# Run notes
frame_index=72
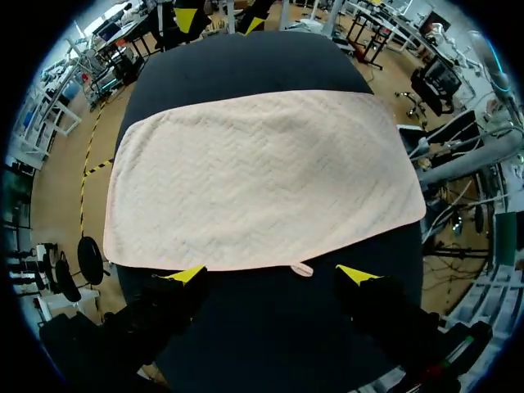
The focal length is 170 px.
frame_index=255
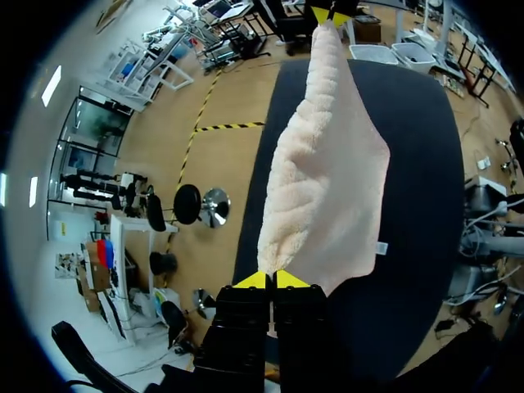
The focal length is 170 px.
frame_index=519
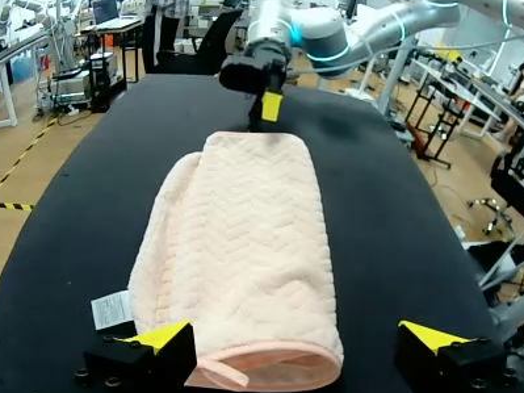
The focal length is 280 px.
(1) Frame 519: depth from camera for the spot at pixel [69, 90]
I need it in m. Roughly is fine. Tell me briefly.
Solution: It's roughly 1.71 m from the lens.
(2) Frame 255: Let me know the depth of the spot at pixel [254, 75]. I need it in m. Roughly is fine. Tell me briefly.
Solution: It's roughly 1.46 m from the lens.
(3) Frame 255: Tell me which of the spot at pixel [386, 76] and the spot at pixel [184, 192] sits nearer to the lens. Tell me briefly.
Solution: Looks like the spot at pixel [386, 76].
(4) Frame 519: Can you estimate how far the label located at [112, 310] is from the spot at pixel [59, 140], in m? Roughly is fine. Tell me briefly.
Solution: 1.92 m or so.
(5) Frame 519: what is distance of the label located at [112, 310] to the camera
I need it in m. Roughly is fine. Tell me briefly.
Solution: 0.23 m or so.
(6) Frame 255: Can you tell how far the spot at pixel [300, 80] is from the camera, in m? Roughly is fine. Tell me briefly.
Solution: Close to 0.50 m.
